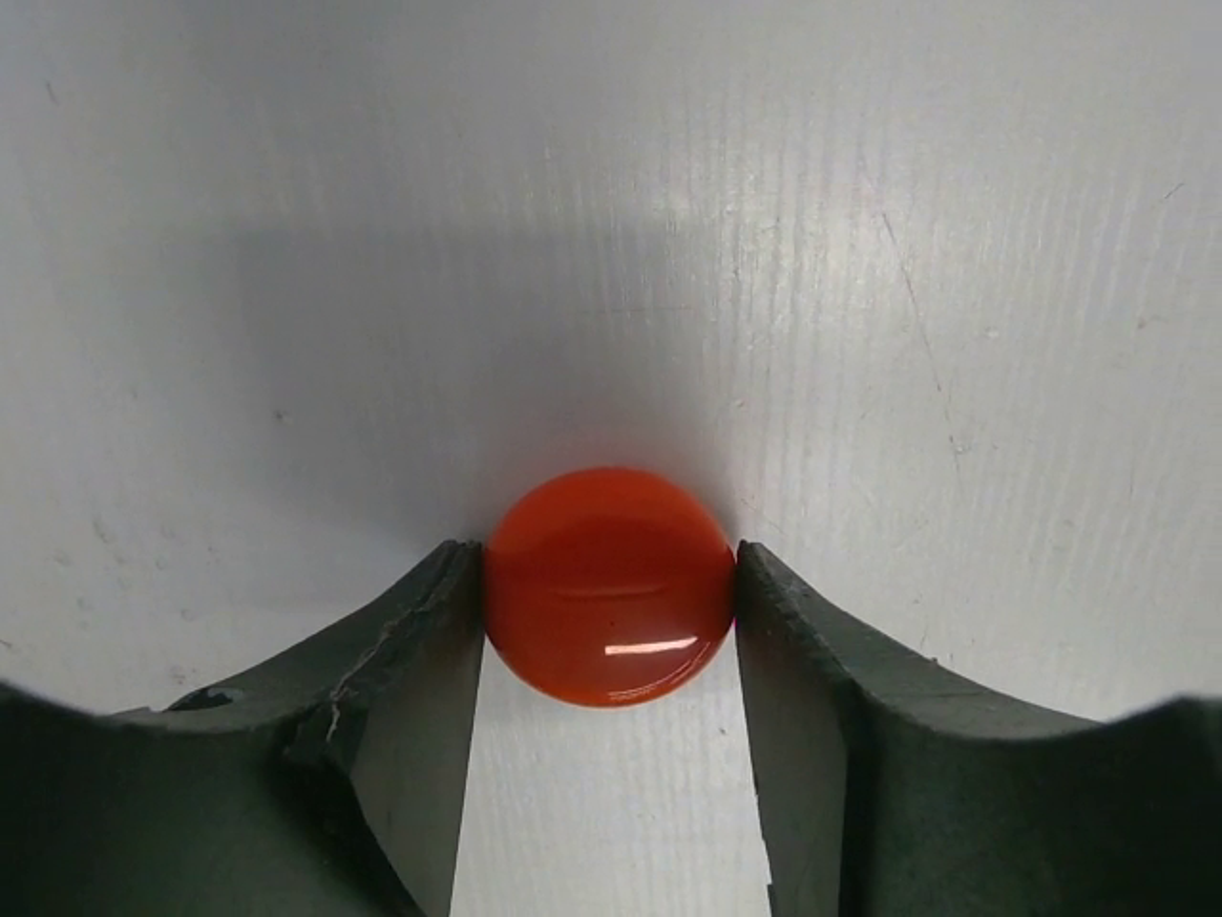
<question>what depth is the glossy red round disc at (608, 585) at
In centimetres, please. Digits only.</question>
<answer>13.0</answer>
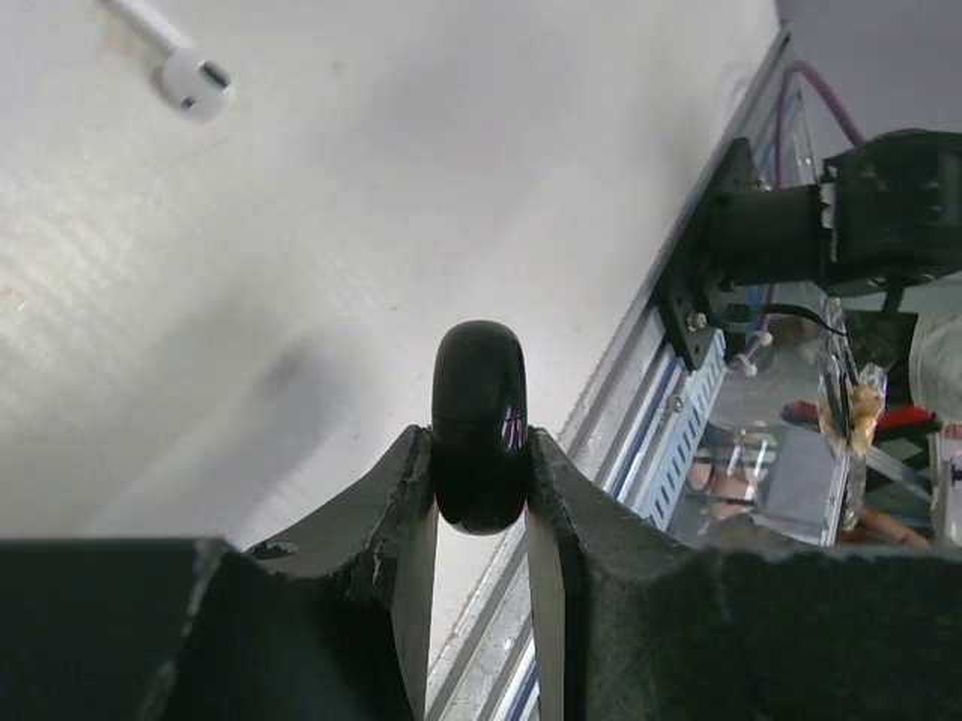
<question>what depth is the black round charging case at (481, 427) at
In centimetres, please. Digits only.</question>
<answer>11.7</answer>
